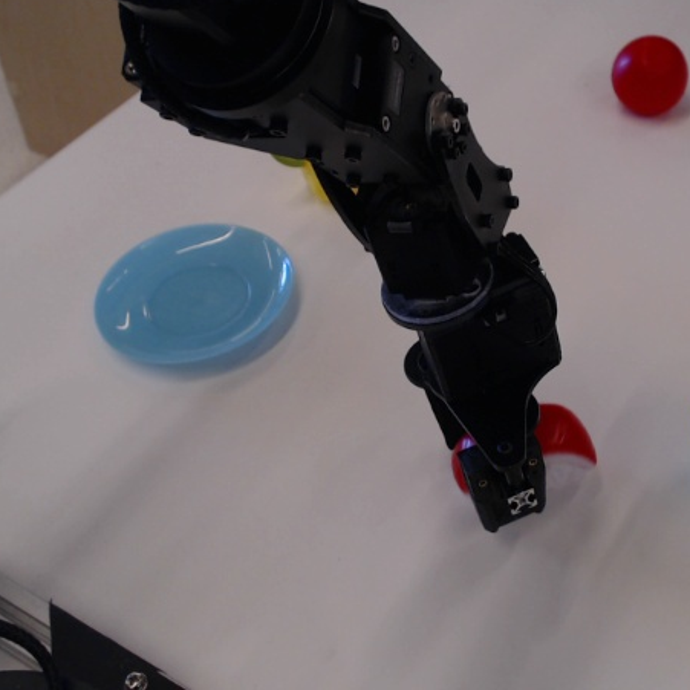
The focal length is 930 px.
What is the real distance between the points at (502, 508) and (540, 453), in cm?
3.9
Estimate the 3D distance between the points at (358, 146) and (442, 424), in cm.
18.5
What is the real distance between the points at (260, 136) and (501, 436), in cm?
13.5
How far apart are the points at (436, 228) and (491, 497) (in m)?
0.112
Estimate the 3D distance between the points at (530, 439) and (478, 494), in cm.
2.8
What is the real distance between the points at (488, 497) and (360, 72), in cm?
16.8
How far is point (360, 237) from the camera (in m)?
0.308
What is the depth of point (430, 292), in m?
0.307
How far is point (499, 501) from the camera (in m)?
0.362
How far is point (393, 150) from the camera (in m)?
0.247
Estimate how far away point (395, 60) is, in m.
0.243
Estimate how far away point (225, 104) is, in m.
0.200
